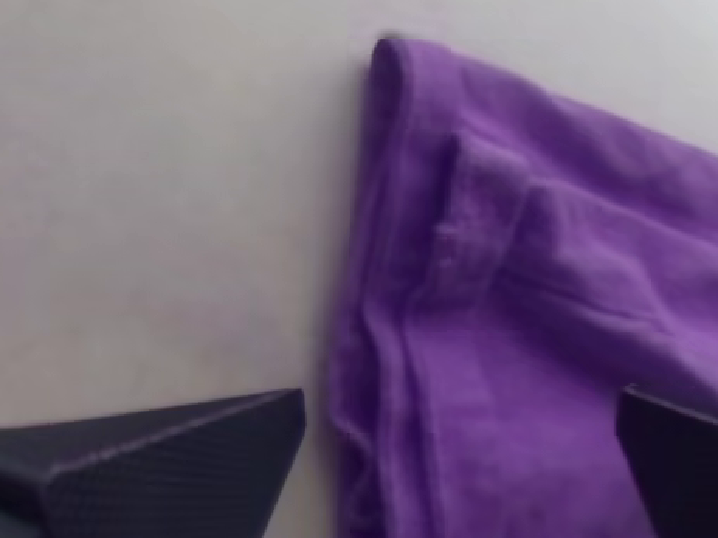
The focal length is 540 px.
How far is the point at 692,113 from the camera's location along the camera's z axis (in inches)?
7.78

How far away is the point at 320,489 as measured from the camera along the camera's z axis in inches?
5.03

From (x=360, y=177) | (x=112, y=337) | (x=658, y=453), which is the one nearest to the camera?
(x=658, y=453)

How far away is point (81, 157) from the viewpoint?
0.112 meters

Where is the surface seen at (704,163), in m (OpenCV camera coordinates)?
(0.138, -0.044, 0.180)

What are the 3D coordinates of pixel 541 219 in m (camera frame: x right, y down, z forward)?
(0.045, -0.012, 0.126)

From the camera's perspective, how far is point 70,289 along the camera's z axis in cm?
11.0

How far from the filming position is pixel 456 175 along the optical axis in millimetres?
124

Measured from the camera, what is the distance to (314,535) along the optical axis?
0.126 m

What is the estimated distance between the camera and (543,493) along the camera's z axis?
0.397ft

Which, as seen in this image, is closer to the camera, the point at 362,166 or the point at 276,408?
the point at 276,408

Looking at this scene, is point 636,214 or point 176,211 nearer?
point 176,211

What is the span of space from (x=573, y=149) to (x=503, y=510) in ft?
0.352

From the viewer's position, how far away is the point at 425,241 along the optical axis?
0.125 metres

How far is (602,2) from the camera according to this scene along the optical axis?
180mm

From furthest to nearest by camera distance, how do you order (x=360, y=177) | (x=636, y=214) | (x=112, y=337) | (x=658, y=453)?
1. (x=636, y=214)
2. (x=360, y=177)
3. (x=112, y=337)
4. (x=658, y=453)

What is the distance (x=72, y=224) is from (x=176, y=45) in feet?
0.163

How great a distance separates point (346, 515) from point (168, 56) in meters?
0.120

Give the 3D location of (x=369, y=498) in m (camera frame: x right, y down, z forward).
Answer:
(0.001, 0.052, 0.114)

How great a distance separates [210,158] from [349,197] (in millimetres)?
37

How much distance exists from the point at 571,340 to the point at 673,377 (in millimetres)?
34

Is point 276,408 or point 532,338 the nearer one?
point 276,408
